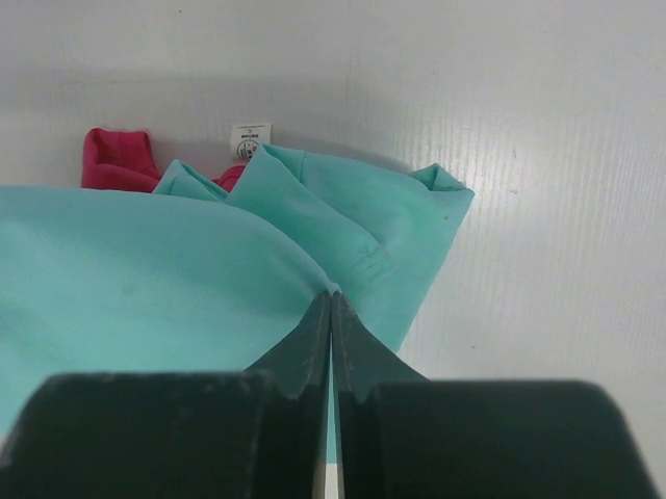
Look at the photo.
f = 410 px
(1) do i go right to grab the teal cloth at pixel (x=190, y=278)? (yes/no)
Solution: No.
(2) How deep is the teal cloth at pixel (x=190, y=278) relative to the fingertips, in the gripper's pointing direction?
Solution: About 0.7 in along the axis.
